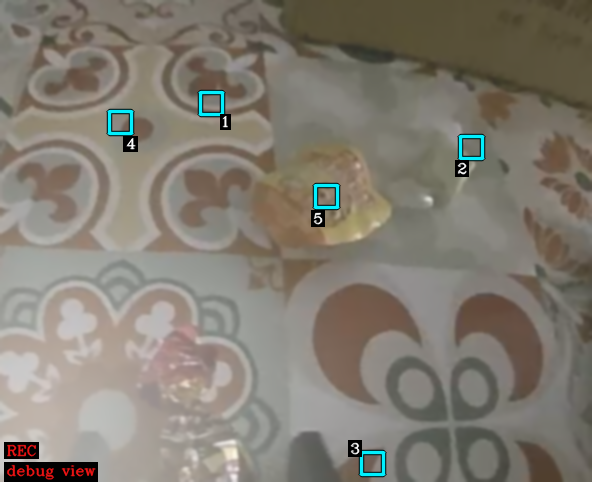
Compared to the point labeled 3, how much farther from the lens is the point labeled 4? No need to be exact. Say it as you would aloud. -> five centimetres
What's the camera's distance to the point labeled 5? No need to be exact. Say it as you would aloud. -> fifteen centimetres
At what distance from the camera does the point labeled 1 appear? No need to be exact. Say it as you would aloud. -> nineteen centimetres
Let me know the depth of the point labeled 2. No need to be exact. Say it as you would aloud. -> twenty-one centimetres
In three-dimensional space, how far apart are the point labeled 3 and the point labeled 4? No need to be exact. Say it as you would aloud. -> fourteen centimetres
